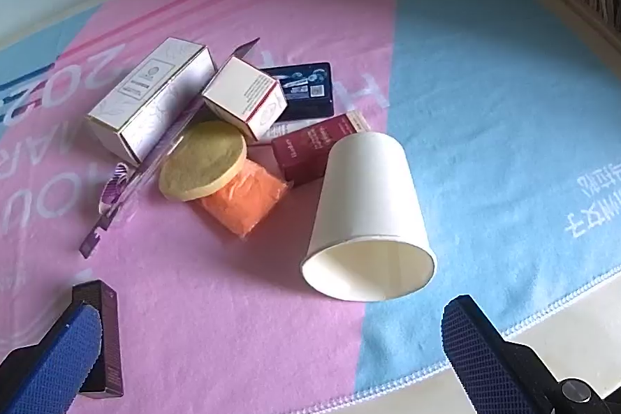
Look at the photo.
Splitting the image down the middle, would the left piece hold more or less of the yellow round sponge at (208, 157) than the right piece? more
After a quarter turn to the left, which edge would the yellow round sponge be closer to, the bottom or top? bottom
